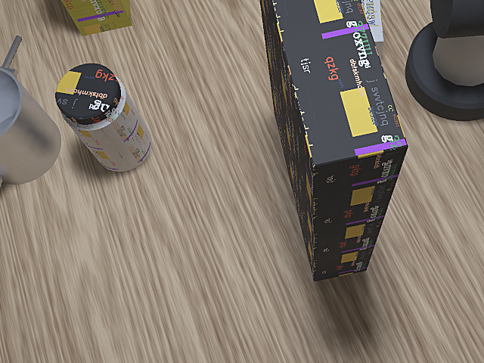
Input: Say how much deeper the hex key at (11, 56) sits than the spot at pixel (359, 5). Measure in inches. Reply in plain English.
Output: The hex key at (11, 56) is farther by 14.5 in.
Input: depth of the box at (333, 127)
Measure in inches. Reply in plain English.
Output: 13.3 in, roughly.
Input: Please give distance of the box at (333, 127) from the hex key at (11, 56). Measure in inches. Reply in plain English.
Output: I'd say 20.9 in.
Input: Tell me how far into the scene the jar at (103, 116) sits, measured from the camera. Measure in inches. Reply in plain English.
Output: 22.0 in.
Input: Find the depth of the spot at pixel (448, 51). Measure in inches. Reply in plain English.
Output: 23.2 in.
